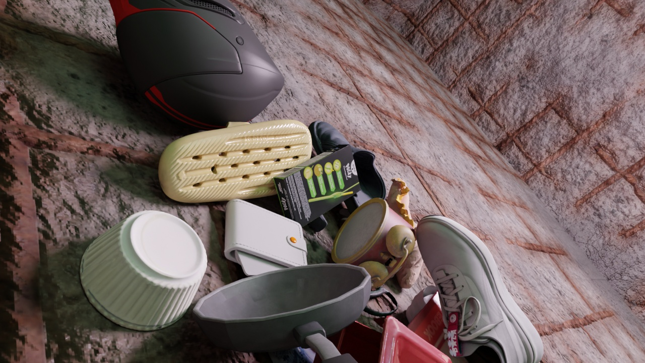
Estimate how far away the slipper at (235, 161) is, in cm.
65.3
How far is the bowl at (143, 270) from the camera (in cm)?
45.1
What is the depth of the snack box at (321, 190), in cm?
71.2
